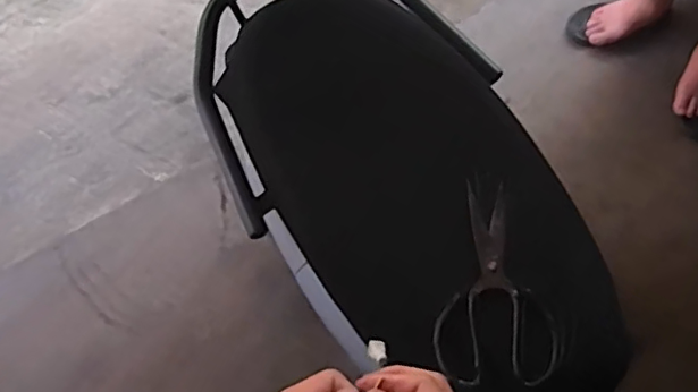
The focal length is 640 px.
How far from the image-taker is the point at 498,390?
0.661m

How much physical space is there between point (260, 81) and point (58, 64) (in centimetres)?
131.1

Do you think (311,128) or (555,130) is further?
(555,130)

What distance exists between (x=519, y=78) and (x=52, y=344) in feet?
4.363

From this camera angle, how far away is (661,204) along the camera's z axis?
5.506 ft

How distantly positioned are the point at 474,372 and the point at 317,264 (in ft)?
0.719

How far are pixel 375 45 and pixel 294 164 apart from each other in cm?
17.7

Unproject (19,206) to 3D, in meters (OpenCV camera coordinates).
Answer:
(-0.831, 0.025, 1.686)

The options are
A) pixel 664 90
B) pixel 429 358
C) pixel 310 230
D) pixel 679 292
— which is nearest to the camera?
pixel 429 358

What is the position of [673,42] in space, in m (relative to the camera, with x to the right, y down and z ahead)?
(0.893, -0.422, 1.696)

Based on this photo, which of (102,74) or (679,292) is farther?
(102,74)

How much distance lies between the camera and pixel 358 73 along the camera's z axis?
2.525ft

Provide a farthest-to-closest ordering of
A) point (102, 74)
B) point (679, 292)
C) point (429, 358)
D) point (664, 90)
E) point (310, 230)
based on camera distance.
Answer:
1. point (102, 74)
2. point (664, 90)
3. point (679, 292)
4. point (310, 230)
5. point (429, 358)

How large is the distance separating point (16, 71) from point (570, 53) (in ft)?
5.218

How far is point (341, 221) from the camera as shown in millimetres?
756

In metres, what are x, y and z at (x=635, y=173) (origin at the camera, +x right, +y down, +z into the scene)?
(0.760, -0.058, 1.661)

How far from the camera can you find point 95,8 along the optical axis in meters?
2.032

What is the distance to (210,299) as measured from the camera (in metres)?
1.535

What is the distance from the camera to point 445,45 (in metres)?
0.729

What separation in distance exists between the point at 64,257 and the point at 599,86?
1.429m

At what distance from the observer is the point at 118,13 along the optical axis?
2001 mm

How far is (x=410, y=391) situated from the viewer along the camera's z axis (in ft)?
1.426

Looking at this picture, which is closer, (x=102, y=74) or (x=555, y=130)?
(x=555, y=130)
